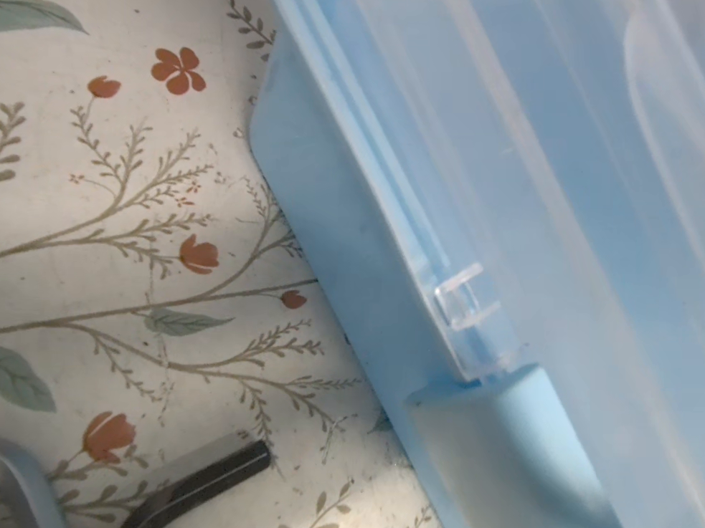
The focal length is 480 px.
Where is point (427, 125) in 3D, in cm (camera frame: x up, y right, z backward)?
(2.5, 1.6, -9.6)

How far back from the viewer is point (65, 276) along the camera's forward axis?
0.147 meters

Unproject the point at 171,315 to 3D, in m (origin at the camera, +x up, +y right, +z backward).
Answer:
(-0.015, -0.052, -0.153)

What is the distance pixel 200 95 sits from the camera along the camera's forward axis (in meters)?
0.178

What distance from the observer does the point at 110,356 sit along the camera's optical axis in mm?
145

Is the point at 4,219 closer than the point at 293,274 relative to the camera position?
Yes

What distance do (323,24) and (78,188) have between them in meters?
0.094

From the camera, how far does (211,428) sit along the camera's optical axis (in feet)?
0.485

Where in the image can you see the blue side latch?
(516, 494)

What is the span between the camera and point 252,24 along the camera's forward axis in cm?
19.4

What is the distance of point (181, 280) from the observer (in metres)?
0.157

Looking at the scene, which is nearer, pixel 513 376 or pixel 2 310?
pixel 513 376

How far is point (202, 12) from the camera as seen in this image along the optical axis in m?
0.188

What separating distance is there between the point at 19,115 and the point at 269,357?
3.69 inches

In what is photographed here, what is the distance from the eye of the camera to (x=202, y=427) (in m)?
0.147

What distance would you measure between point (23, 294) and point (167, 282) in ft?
0.110

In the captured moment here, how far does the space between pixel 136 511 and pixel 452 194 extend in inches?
4.29
